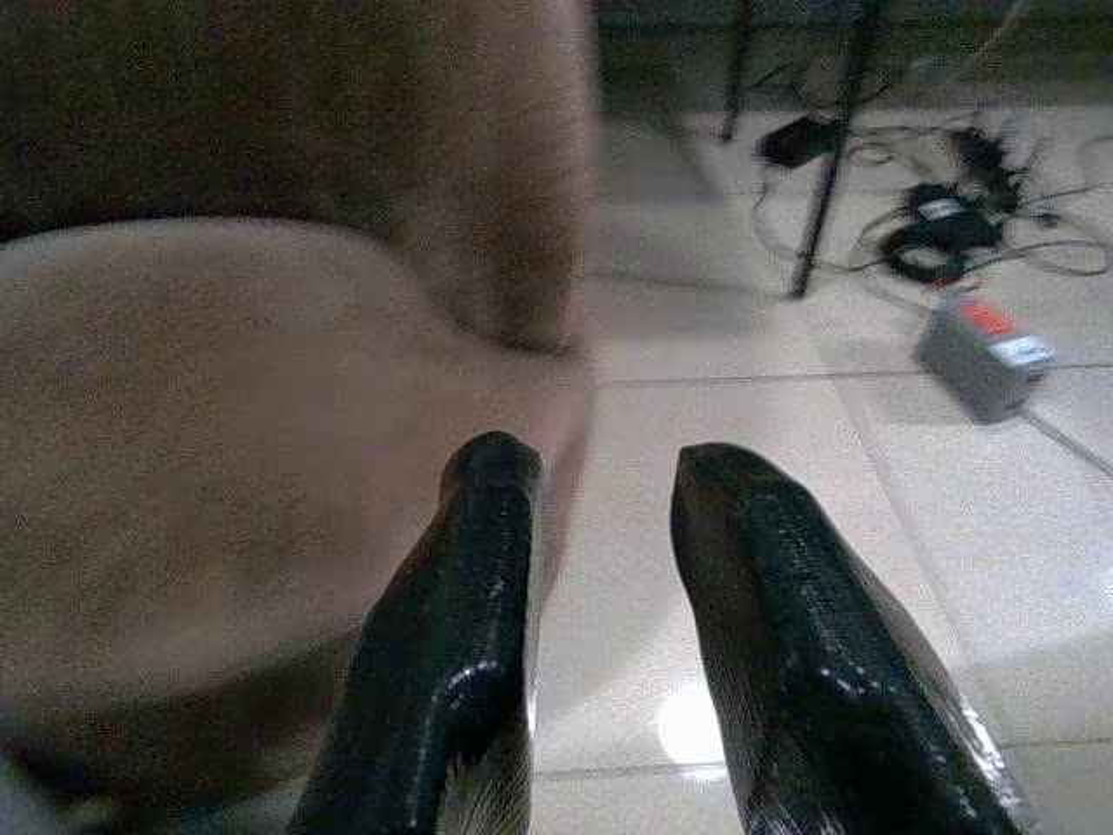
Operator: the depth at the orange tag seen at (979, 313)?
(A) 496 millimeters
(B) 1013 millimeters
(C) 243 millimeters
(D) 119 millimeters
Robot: (B)
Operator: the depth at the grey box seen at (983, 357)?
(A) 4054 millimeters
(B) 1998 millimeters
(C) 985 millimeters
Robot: (C)
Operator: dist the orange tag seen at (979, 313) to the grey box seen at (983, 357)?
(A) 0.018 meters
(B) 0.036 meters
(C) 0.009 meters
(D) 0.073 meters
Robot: (D)
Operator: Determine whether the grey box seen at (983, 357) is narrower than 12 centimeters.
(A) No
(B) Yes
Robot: (A)
